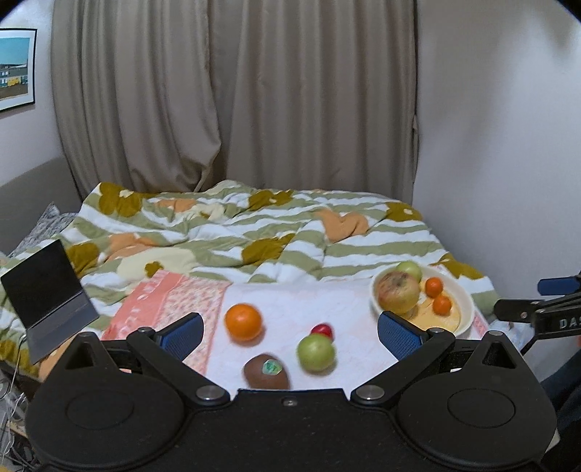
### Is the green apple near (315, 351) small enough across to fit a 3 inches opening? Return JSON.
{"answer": true}

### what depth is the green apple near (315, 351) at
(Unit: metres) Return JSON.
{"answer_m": 0.335}

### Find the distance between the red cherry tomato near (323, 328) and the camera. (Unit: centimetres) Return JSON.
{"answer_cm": 38.7}

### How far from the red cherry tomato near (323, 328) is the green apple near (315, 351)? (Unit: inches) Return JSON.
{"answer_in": 2.2}

